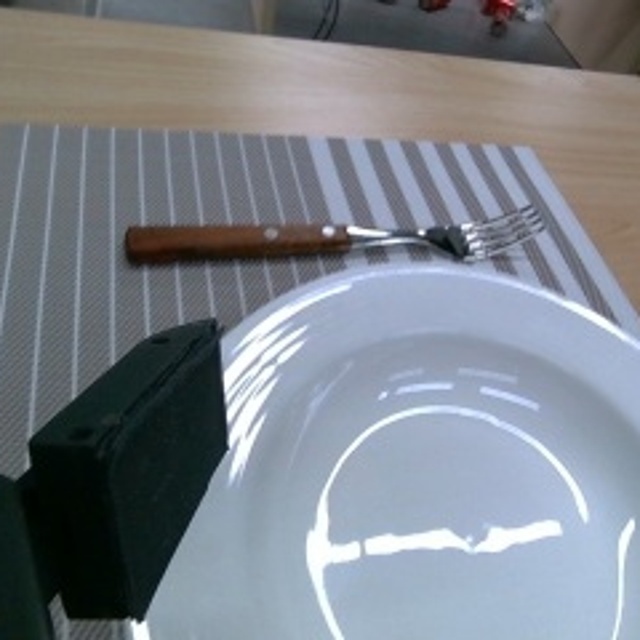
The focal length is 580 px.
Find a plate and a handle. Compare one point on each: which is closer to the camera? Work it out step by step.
Plate: pixel (454, 494), depth ≈ 20.9 cm
Handle: pixel (161, 246), depth ≈ 24.5 cm
Comparison: 20.9 < 24.5
Closer: plate
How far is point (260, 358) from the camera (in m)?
0.195
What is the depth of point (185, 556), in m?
0.153
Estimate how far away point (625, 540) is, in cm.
21.0
